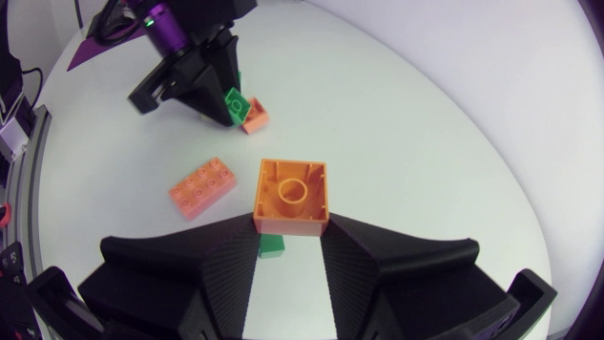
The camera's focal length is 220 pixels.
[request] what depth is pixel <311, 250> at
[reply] 19.8 cm.
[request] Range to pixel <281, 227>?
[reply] 9.9 cm.
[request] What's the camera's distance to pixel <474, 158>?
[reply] 34.6 cm.
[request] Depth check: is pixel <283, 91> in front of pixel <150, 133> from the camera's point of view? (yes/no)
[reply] No.
